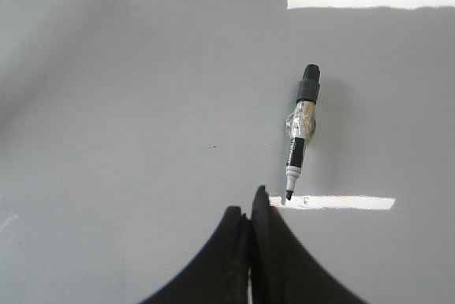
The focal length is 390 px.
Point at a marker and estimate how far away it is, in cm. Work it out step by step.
Position in the image: (302, 119)
Edge pixels: (288, 131), (313, 133)
Size in pixels = sqrt((313 - 288)^2 + (133 - 131)^2) = 25 px
Real size: about 2.6 cm
Depth = focal length * real size / size in pixels = 390 * 2.6 / 25 = 40.6 cm
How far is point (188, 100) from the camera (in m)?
0.40
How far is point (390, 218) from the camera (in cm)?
37.6
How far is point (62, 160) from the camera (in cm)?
37.6
